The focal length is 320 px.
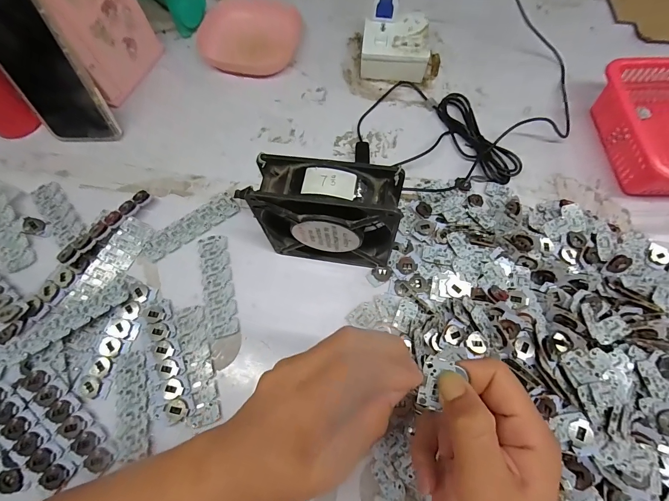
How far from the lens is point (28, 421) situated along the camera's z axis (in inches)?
10.96

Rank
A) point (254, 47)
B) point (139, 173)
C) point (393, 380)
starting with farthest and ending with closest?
point (254, 47) → point (139, 173) → point (393, 380)

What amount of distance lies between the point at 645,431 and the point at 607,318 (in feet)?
0.300

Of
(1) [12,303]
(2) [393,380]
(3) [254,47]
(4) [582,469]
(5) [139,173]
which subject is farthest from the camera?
(3) [254,47]

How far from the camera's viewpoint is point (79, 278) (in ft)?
1.072

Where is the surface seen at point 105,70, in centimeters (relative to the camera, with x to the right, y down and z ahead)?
(-28.5, -22.4, 40.2)

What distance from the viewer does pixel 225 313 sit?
32.0cm

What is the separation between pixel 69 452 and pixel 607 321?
48.7 centimetres

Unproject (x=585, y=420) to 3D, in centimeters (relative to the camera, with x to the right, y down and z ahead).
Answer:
(20.0, 13.6, 25.7)

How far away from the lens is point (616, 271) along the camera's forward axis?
0.324m

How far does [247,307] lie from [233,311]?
0.047ft

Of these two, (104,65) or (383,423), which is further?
(104,65)

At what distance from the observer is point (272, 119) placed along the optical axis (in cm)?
42.7

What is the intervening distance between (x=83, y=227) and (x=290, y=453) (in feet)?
1.124

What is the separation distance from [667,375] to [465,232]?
201mm

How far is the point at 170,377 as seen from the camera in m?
0.293

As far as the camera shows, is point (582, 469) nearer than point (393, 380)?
No

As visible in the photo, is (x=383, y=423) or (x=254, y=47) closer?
(x=383, y=423)

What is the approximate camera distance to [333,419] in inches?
6.30

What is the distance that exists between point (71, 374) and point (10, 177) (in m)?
0.252

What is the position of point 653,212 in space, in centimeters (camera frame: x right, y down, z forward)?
(36.3, -4.3, 36.7)

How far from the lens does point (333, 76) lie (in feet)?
1.492

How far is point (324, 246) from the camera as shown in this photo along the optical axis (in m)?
0.305
